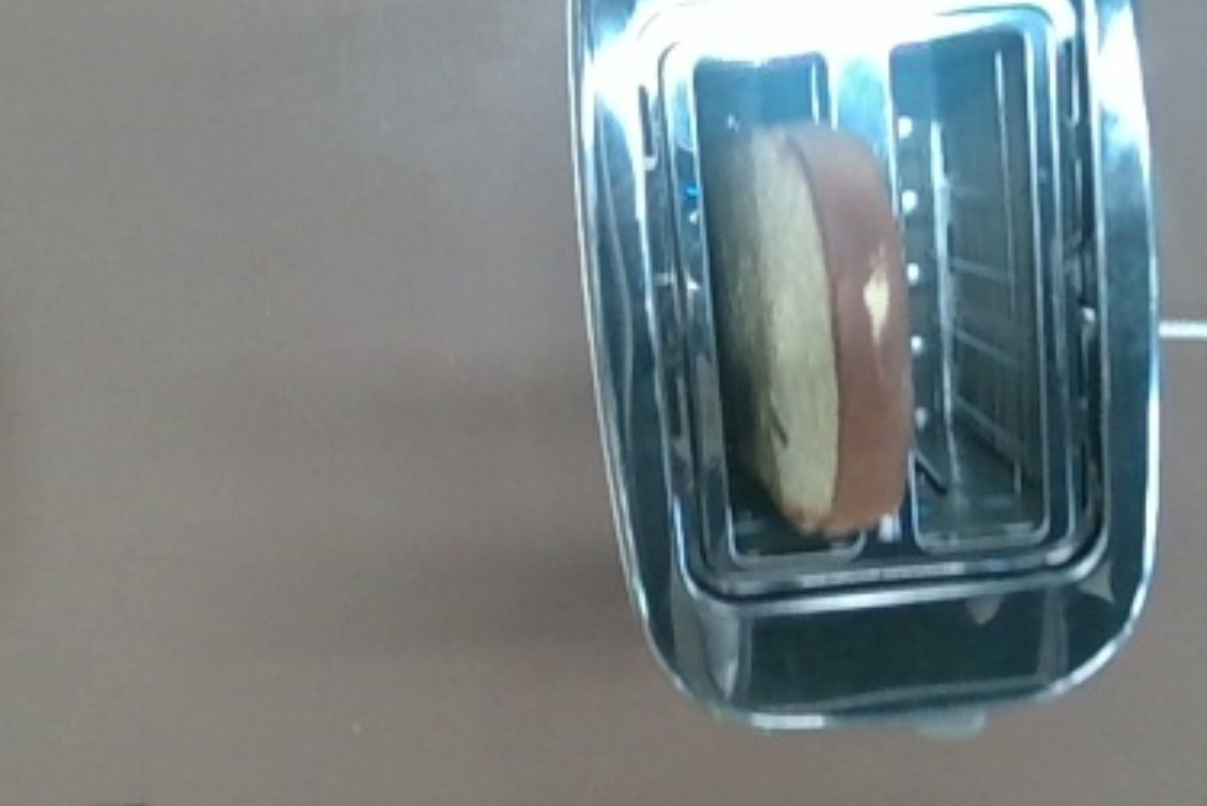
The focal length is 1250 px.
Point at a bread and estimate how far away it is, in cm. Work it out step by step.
Position in the image: (804, 226)
Endpoints: (796, 128), (831, 534)
Size in pixels = √((831 - 796)² + (534 - 128)²) = 408 px
Actual size ≈ 10.1 cm
Depth = focal length × actual size / size in pixels = 1250 × 10.1 / 408 = 30.9 cm
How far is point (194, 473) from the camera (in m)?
0.542
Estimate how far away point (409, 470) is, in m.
0.538
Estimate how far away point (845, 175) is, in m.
0.295
